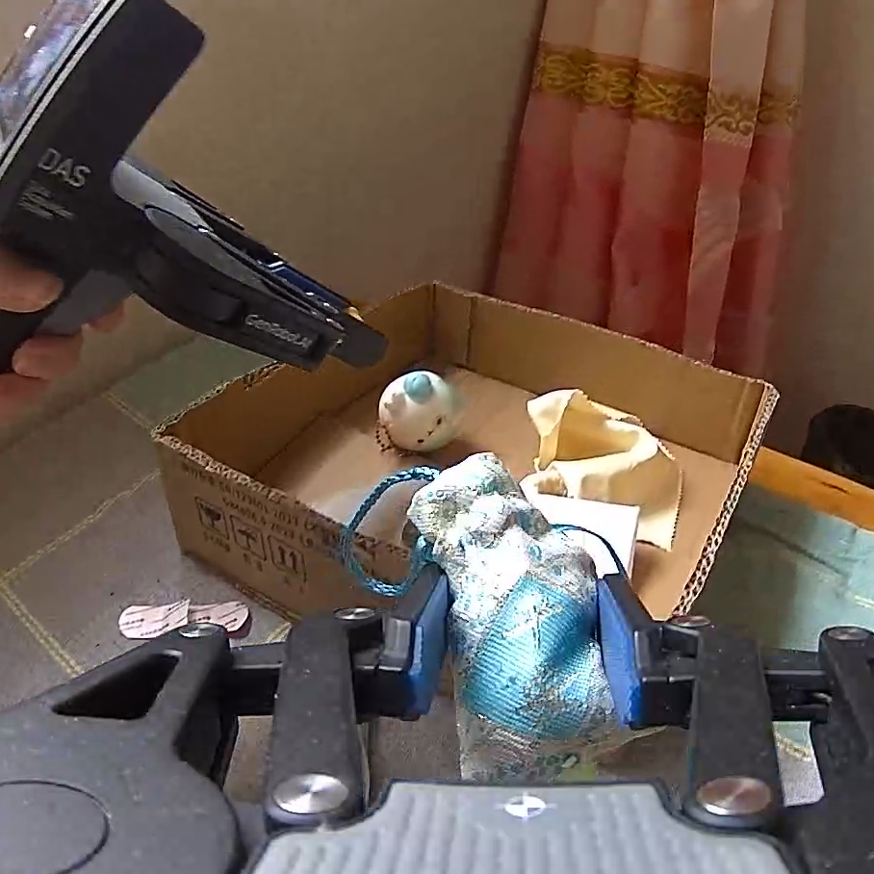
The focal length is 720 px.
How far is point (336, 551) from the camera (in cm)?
28.3
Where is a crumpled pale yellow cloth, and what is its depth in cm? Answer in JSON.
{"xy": [588, 434], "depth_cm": 41.0}
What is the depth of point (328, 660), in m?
0.084
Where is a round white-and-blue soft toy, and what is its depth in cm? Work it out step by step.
Location: (420, 409)
Opposite edges: (378, 412), (461, 412)
Size in pixels = 461 - 378 = 83 px
Actual size ≈ 4.8 cm
Distance from the camera = focal length · actual size / size in pixels = 720 · 4.8 / 83 = 41.6 cm
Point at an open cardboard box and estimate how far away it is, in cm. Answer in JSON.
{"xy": [243, 522], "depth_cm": 30.6}
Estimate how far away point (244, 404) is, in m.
0.368
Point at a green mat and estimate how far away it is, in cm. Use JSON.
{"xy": [830, 558], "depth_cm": 40.9}
